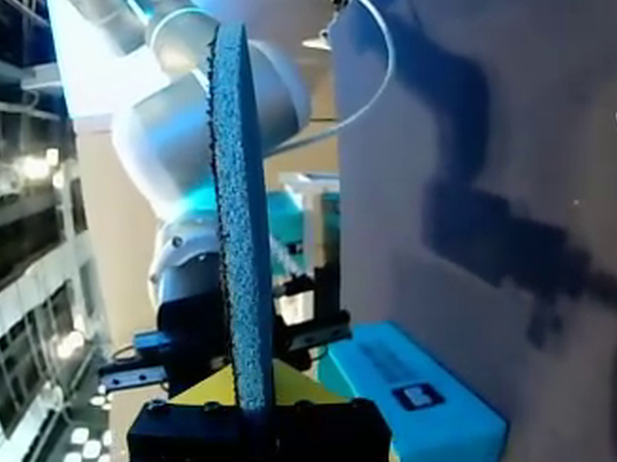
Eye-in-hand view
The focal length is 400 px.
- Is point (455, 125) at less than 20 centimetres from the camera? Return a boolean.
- False
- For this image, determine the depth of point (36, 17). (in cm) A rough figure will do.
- 449 centimetres
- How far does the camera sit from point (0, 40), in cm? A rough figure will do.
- 378 centimetres
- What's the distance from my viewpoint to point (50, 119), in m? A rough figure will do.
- 5.53 metres
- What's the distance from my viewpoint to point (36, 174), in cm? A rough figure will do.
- 525 centimetres
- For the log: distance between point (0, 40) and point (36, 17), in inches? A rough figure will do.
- 40 inches
